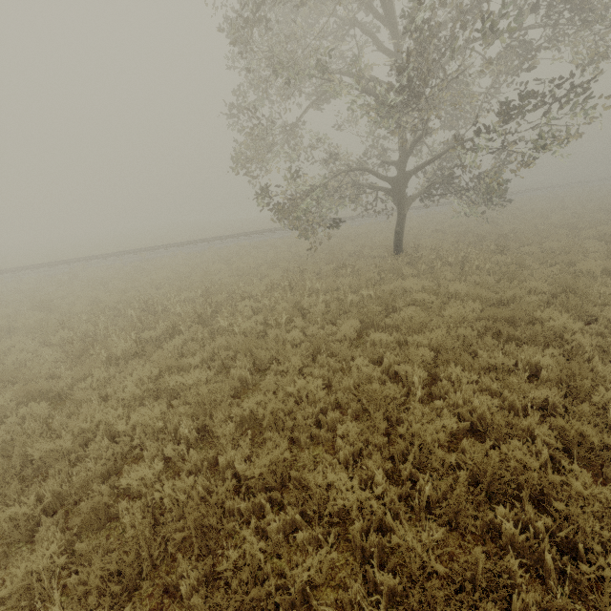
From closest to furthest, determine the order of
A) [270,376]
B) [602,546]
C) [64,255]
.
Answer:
[602,546]
[270,376]
[64,255]

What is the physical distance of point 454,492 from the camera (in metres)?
3.31

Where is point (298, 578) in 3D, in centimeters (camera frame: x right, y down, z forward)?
(-7, 262, 293)

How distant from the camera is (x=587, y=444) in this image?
3.83 metres

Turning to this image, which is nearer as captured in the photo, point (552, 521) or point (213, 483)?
point (552, 521)

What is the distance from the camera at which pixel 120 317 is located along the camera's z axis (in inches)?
429

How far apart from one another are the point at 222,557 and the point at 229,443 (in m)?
1.43

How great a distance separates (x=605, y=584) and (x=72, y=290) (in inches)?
773

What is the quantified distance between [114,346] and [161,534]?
5.65 meters

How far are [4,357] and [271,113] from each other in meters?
12.9

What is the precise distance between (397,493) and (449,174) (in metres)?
13.5

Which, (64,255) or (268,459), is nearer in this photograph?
(268,459)

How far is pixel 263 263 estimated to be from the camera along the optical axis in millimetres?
16703

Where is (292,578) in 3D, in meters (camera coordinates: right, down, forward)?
(-0.13, 2.65, 2.97)

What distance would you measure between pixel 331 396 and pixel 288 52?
1128 cm

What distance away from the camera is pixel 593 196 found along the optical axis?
26.5 m

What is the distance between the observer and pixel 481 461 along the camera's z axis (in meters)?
3.86

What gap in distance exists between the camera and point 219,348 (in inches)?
289

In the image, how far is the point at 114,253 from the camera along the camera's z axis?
2403 centimetres

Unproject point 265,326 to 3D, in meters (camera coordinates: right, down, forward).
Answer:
(-1.19, 0.62, 9.19)

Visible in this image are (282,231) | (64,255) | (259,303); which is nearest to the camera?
(259,303)

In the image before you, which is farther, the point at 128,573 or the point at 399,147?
the point at 399,147

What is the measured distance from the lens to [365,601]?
9.27 ft
